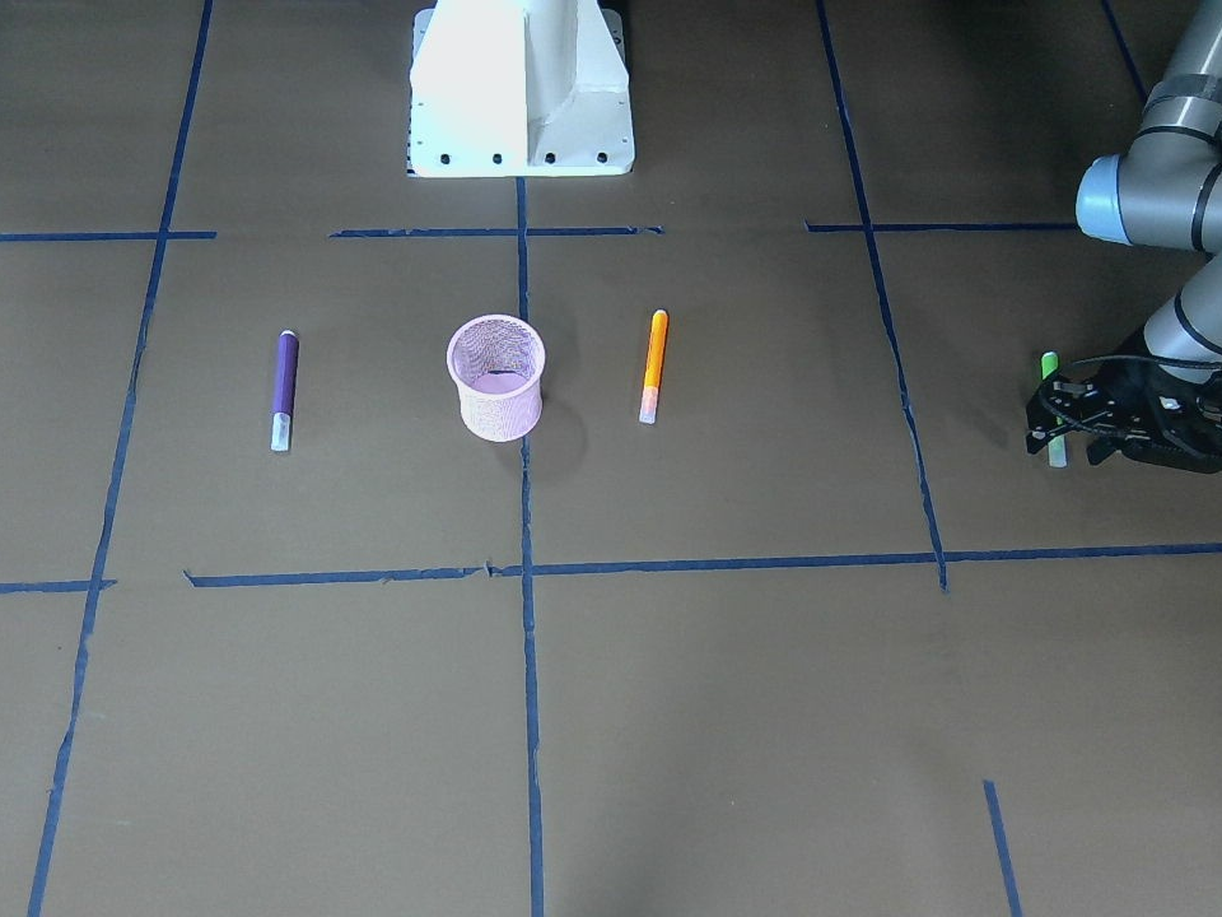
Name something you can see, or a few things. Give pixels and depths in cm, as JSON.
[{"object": "orange highlighter pen", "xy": [658, 326], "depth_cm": 94.5}, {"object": "pink mesh pen holder", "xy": [495, 361], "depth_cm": 91.1}]
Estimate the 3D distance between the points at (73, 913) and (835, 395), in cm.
83.2
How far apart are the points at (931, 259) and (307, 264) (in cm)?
70.5
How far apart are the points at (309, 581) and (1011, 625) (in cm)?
66.5
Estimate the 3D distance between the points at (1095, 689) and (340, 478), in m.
0.74
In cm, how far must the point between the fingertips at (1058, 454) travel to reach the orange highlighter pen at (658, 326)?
42.9
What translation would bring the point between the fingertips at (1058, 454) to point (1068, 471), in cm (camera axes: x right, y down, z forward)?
1.5, 1.8, 0.8
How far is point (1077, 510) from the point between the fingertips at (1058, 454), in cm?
5.9
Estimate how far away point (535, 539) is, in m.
0.85
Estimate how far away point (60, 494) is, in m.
0.84
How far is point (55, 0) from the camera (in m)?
1.12
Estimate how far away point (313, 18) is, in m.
1.12
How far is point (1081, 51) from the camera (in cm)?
116.1
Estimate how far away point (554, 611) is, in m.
0.82
